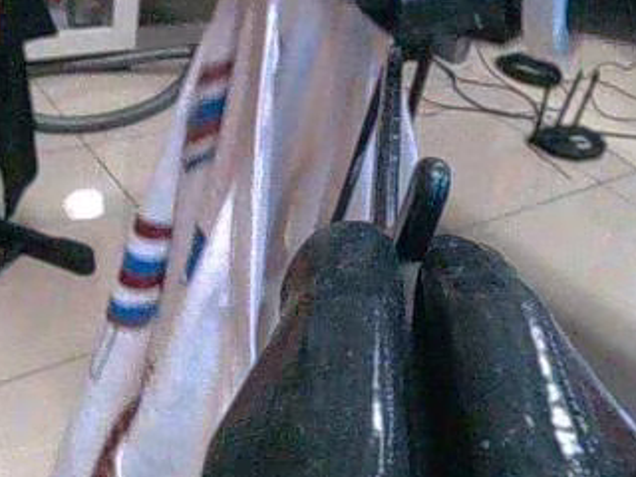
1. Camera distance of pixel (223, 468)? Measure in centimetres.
Approximately 6.4cm.
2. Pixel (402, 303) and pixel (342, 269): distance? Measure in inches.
0.3in or so.
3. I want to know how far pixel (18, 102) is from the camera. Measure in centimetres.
104.3cm or so.
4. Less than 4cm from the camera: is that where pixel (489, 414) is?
no
